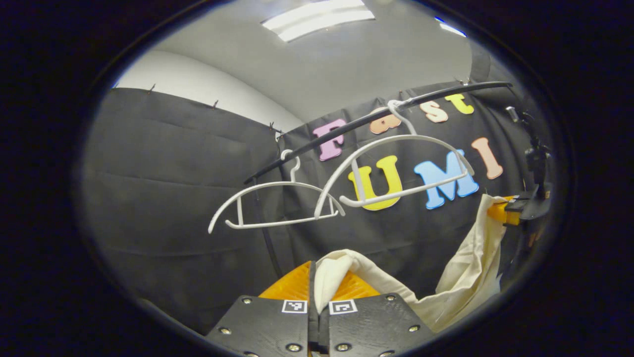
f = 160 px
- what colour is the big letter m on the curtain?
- the letter m is blue.
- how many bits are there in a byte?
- eight bits
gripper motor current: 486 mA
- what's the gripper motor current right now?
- the gripper motor current is 486 mA.
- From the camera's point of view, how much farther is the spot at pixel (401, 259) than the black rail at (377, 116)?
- 32.4 centimeters
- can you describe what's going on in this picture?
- a gripper is holding a piece of pale fabric, and part of another gripper seems to have hold of it on the right. two hangers hang from a rail above, in front of a dark curtain with colourful letters on it. a ceiling light is on overhead.
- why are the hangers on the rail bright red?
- they're not red, they're white
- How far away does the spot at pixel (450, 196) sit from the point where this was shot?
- 60.6 centimeters
